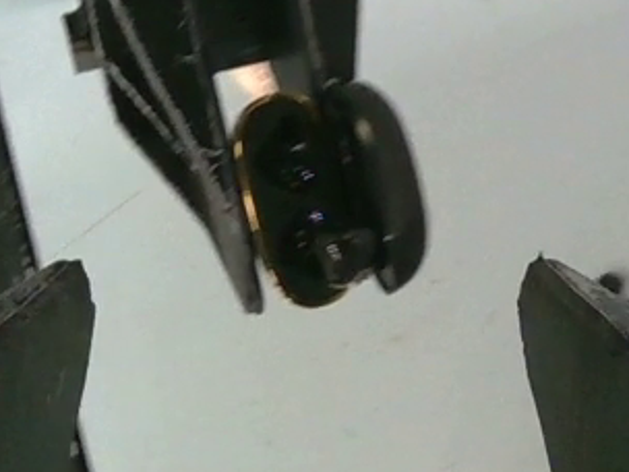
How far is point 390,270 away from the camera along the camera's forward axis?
8.28 inches

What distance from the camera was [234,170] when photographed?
22.0 centimetres

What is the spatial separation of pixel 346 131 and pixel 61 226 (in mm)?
359

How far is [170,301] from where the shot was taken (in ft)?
1.72

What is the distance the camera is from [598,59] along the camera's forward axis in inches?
20.93

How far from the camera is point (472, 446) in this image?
50.1 centimetres

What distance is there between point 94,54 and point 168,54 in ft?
0.17

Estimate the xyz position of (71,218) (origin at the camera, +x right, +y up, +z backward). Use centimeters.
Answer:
(-14.6, 1.1, -53.5)

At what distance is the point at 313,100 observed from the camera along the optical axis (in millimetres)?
223

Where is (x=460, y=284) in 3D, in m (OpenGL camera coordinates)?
(0.083, -0.027, -0.515)

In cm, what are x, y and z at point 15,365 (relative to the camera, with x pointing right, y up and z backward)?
(-3.7, -1.6, -11.0)

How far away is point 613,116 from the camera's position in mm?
525

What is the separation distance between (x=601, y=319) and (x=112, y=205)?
0.45 metres

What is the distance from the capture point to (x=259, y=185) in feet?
0.71

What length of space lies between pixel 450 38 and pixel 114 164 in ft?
0.72

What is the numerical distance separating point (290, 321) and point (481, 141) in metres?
0.15

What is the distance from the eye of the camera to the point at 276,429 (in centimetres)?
50.8

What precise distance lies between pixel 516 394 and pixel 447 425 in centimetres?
4.2
